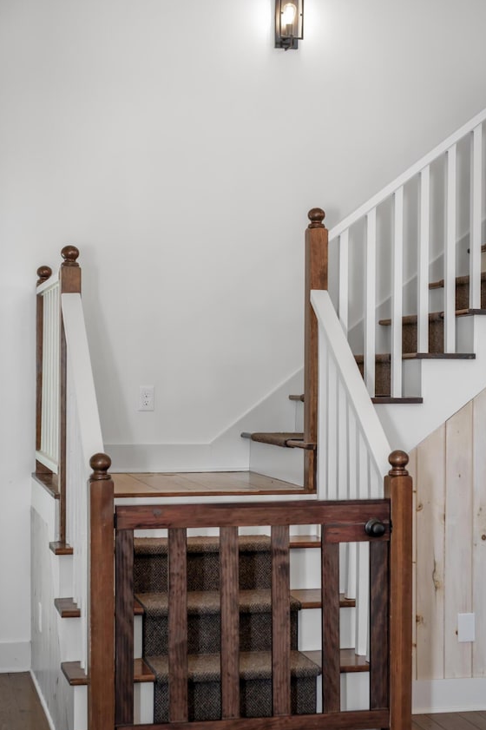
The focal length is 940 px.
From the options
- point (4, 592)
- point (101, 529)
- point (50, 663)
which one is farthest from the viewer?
point (4, 592)

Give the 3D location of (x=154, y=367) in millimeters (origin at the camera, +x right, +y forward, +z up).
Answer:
(-387, 4136, -11)

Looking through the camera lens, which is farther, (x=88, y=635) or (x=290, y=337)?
(x=290, y=337)

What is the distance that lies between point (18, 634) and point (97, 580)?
5.28 ft

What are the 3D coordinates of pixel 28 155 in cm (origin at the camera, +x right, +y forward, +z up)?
(-90, 395, 88)

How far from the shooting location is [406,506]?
2.65 meters

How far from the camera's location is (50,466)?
3.40m

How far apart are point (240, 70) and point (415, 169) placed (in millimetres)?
1224

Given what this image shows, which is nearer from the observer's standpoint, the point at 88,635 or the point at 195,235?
the point at 88,635

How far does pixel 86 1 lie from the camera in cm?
403

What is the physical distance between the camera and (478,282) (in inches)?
137

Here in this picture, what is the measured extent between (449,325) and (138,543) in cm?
137

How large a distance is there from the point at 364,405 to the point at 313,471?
501 mm

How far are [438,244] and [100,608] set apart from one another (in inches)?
107

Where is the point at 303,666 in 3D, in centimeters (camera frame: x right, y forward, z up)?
(18, 281, -90)

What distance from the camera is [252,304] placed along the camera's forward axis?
4.25 metres

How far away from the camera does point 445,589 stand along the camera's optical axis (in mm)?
3500

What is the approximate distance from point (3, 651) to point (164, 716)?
1385 millimetres

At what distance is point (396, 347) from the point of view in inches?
133

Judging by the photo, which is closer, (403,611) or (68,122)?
(403,611)

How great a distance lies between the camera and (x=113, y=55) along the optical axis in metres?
4.06

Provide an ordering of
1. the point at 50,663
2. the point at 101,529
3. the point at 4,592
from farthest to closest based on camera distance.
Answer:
the point at 4,592
the point at 50,663
the point at 101,529

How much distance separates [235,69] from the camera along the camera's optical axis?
423 centimetres
